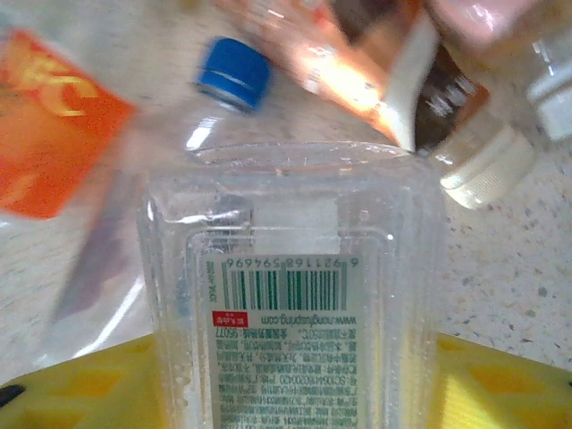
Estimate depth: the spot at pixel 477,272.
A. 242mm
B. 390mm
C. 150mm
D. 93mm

C

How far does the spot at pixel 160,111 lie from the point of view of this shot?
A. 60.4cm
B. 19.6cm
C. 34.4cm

B

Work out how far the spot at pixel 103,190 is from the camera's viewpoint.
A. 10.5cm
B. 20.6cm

B

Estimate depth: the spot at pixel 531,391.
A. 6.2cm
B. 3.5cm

A

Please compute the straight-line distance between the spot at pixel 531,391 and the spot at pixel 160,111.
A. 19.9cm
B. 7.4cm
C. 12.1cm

A

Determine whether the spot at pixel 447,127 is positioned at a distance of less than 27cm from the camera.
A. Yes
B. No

A

